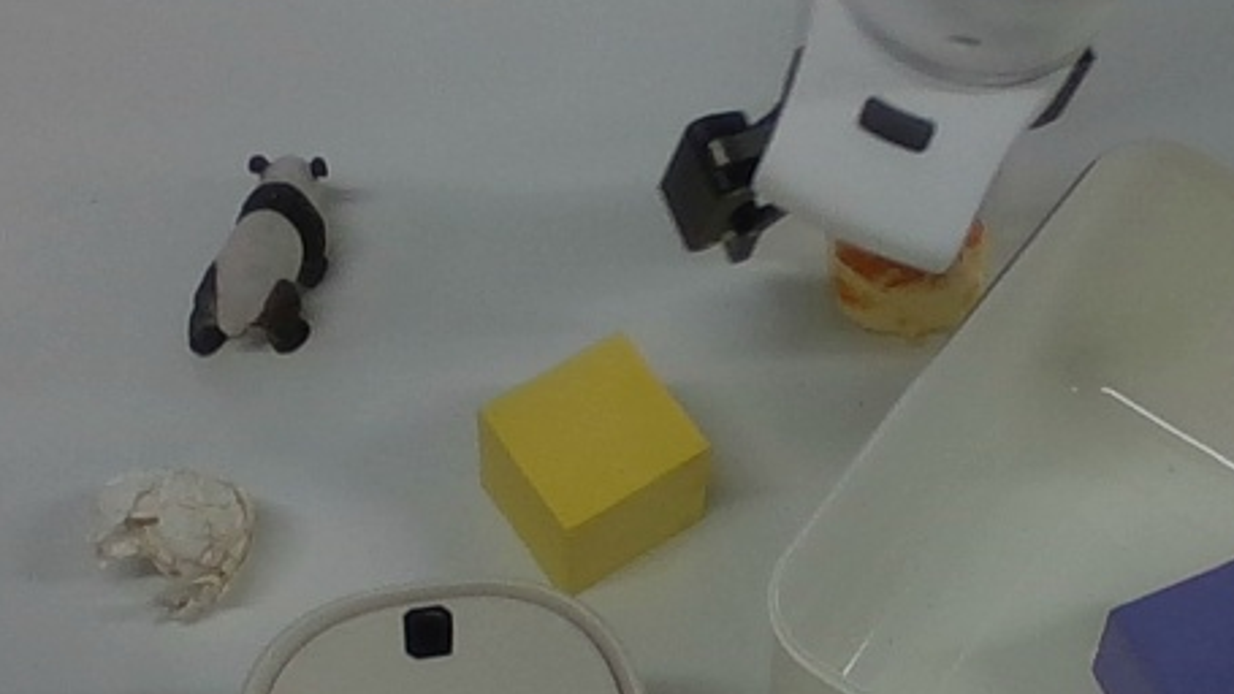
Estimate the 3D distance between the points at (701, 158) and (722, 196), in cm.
1.4
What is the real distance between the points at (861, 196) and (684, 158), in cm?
13.3
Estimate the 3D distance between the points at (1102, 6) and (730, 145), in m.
0.16
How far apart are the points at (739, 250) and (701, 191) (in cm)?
7.1
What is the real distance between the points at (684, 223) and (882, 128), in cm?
15.7
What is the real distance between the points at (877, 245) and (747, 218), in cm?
14.8
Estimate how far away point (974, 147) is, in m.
0.69
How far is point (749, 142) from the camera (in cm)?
79.6
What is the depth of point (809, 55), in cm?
69.2
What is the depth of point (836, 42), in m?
0.69
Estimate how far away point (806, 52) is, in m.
0.69
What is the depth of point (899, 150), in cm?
69.3
